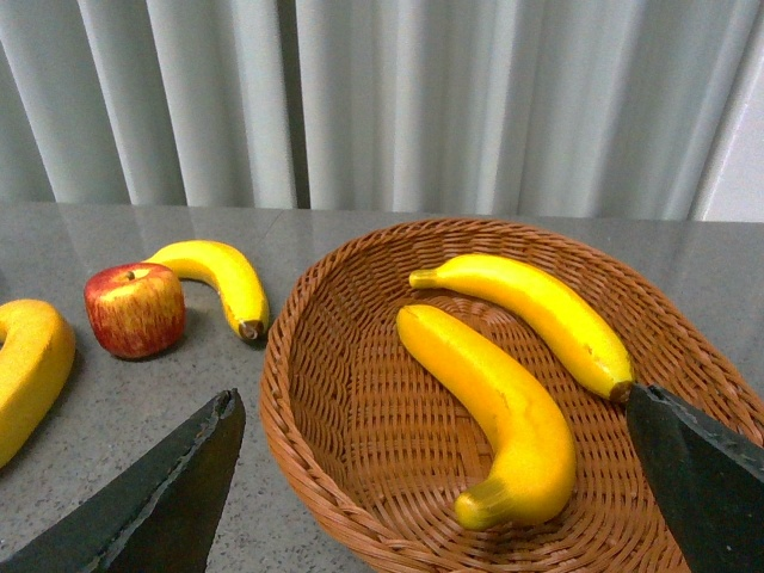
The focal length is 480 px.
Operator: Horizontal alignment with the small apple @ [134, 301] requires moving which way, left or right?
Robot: Going by the photo, left.
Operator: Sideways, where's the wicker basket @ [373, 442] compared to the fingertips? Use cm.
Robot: About 1.4 cm left, I think.
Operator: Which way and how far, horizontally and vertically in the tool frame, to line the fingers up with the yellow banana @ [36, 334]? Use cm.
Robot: The gripper should go 24.8 cm left and 11.9 cm down.
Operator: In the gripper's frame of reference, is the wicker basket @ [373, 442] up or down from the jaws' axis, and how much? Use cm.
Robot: It's 14.0 cm down in the gripper's frame.
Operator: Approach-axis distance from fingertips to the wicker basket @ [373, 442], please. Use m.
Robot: Looks like 0.116 m.
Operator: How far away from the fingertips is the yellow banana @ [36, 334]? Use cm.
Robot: Distance is 33.4 cm.
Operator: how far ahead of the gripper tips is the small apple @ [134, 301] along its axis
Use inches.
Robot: The small apple @ [134, 301]: 8.3 in.
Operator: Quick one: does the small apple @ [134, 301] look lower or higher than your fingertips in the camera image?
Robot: In the camera image, the small apple @ [134, 301] appears higher than the fingertips.
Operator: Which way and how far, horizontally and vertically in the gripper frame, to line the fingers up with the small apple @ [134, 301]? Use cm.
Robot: To line the gripper up with the small apple @ [134, 301] in its own frame, it should move 18.5 cm left and 10.4 cm down.
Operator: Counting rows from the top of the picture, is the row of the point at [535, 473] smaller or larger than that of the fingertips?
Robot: The row number is larger for the point at [535, 473].
